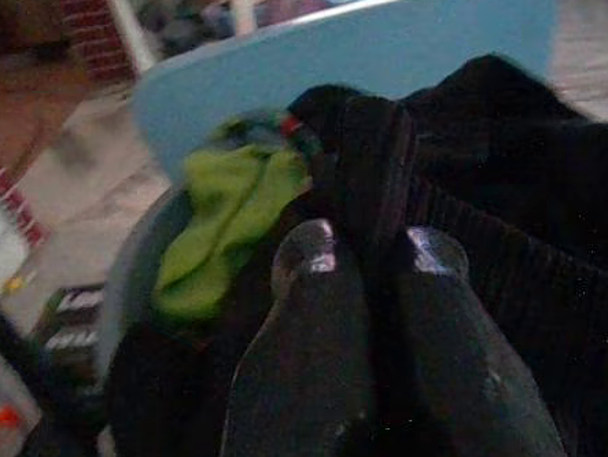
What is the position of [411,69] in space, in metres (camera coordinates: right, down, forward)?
(0.092, -0.136, 0.471)

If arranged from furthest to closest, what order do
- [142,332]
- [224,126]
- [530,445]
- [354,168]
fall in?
1. [224,126]
2. [142,332]
3. [354,168]
4. [530,445]

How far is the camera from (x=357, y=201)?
8.9cm

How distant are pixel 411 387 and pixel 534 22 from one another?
49.8 centimetres

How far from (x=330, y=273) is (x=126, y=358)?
24.6cm

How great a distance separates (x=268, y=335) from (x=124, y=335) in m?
0.265

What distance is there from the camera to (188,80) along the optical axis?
1.456ft

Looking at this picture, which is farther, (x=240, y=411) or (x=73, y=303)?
(x=73, y=303)

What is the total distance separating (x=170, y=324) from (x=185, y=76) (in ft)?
0.673

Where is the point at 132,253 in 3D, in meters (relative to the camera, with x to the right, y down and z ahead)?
(-0.108, 0.016, 0.360)

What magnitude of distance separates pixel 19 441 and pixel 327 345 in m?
1.053

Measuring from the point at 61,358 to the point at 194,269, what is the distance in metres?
0.628

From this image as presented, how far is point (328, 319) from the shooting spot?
66 millimetres

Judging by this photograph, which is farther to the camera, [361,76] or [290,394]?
[361,76]

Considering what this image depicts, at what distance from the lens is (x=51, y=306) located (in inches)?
38.15

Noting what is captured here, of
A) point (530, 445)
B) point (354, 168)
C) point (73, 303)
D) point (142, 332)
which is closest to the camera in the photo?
point (530, 445)

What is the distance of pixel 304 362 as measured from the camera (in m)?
0.061

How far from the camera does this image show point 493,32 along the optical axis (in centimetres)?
47.5

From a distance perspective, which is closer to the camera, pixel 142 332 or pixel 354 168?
pixel 354 168

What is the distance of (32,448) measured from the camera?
90.4 centimetres

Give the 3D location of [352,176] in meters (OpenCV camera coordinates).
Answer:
(0.008, -0.008, 0.091)

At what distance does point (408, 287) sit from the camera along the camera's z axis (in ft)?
0.241

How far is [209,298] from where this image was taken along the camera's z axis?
0.333 m
